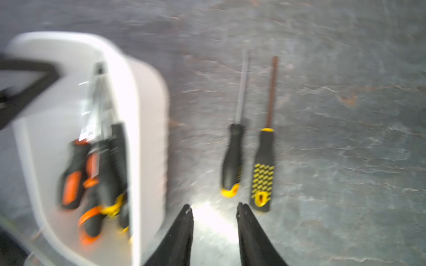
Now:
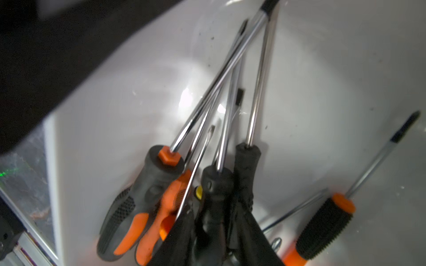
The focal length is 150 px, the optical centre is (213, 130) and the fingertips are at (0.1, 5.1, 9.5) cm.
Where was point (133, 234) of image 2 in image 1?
[77, 184]
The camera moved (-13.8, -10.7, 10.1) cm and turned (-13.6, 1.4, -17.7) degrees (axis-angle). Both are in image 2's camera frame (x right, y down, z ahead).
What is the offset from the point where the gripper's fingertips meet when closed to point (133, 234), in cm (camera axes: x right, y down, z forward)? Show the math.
Same point in image 1: (77, 184)
Lens distortion: small
With the camera's turn undone = (77, 184) rotated by (13.6, -1.4, 17.7) degrees = (69, 104)
Disparity in y = 104 − 234 = -130 px
Pixels from centre = 104 − 130 = -26 px
Depth = (focal length × move down − pixels from centre × move ahead) / disparity = (150 × (-10.7) − (-26) × 10.1) / (-130) = (-1605 − (-262.6)) / (-130) = -1342.4 / (-130) = 10.3 cm
Right of the camera ≈ -5.5 cm
Down from the camera ≈ 6.8 cm
Offset = (right, down, depth) − fingertips = (-5.5, 6.8, 10.3) − (0.1, 5.1, 9.5) = (-5.6, 1.7, 0.8) cm
Between the fingers? no
